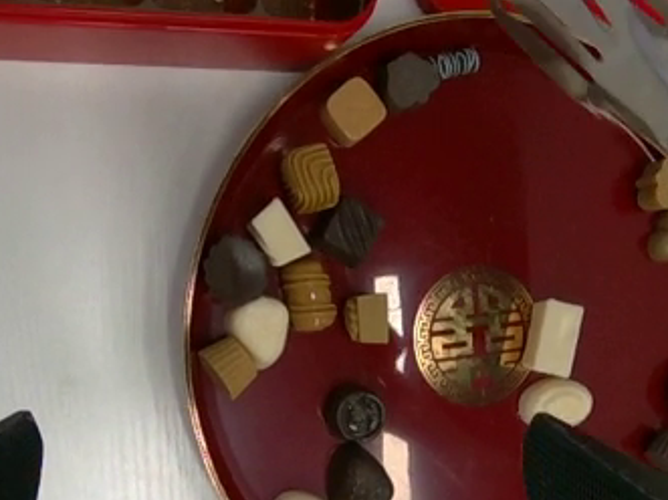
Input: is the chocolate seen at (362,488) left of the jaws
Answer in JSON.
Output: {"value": false}
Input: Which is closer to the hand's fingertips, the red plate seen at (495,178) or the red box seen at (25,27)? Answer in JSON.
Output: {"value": "red box"}
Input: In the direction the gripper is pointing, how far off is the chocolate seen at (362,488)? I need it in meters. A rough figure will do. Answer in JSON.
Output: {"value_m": 0.10}
